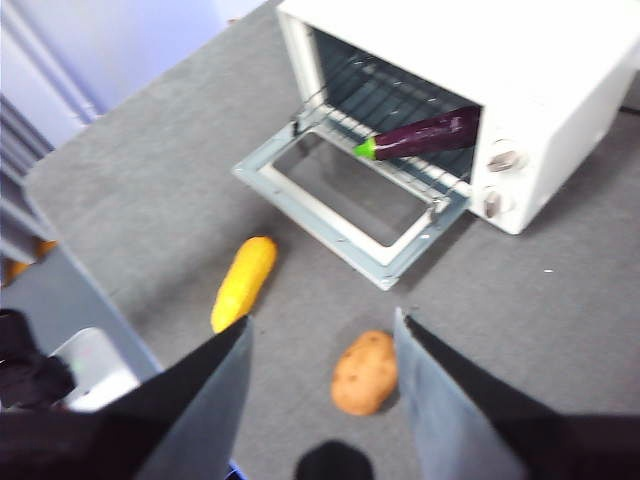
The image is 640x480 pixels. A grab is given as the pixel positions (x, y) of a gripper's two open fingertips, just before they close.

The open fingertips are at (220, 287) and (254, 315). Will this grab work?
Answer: Yes

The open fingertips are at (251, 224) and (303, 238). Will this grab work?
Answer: No

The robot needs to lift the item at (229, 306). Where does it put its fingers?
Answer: [[222, 275], [275, 294]]

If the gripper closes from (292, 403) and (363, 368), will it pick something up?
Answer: No

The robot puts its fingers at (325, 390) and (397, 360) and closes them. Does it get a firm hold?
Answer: Yes

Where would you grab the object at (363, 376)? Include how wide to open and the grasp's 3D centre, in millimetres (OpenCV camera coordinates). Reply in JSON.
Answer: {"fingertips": [[324, 376], [401, 370]], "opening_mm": 84, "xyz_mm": [37, 146, 486]}

